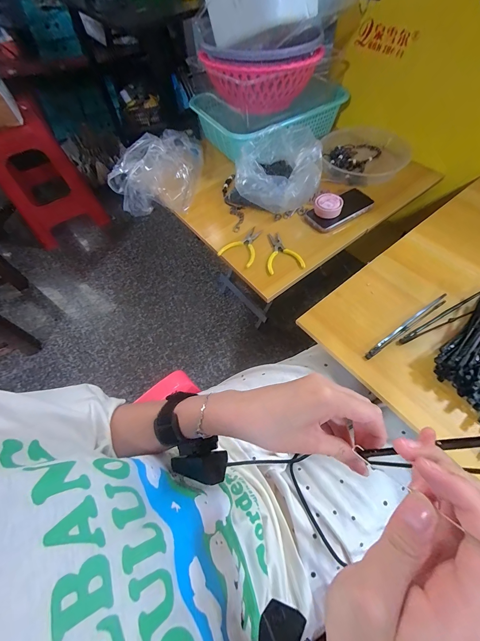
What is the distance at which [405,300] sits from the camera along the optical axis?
466mm

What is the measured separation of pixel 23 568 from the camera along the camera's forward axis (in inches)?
6.08

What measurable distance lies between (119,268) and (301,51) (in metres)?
1.014

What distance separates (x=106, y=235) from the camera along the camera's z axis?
1375mm

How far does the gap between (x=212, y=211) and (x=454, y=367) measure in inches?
22.60

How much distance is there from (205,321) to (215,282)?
0.194 meters

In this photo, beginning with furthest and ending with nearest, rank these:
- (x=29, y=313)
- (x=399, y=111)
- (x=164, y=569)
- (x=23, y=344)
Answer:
(x=29, y=313) > (x=23, y=344) > (x=399, y=111) > (x=164, y=569)

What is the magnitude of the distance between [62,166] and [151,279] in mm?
746

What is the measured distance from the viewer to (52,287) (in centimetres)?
125.1

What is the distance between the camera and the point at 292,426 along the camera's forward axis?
0.229m

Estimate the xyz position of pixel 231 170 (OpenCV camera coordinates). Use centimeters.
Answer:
(-2.3, -39.9, 72.7)

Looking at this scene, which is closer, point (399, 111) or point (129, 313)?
point (399, 111)

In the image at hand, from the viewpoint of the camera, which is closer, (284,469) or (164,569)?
(164,569)

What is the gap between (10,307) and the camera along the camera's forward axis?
3.904 feet

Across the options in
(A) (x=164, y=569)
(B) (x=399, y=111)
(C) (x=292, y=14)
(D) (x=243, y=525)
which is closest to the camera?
(A) (x=164, y=569)

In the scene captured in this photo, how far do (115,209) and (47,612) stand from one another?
5.439 feet

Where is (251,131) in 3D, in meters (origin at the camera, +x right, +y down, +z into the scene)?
(0.028, -0.455, 0.657)

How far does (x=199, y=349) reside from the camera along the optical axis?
102.5 cm

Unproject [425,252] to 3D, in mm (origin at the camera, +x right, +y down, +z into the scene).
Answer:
(345, -125, 507)

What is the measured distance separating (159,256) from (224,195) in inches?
26.61

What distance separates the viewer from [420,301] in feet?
1.515

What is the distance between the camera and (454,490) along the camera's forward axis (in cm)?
12.5

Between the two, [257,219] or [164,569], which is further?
[257,219]
